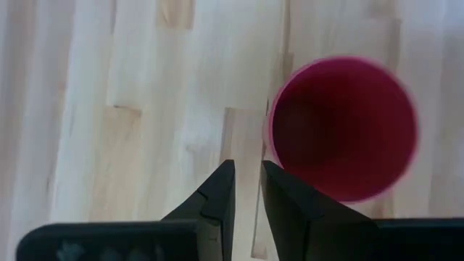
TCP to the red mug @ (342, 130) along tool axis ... 3.9 inches.
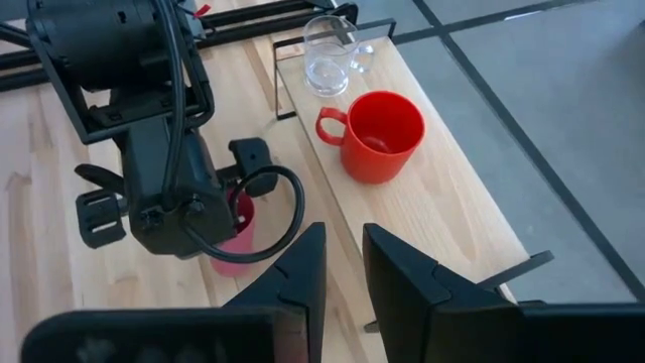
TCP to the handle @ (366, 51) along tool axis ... 14.7 inches.
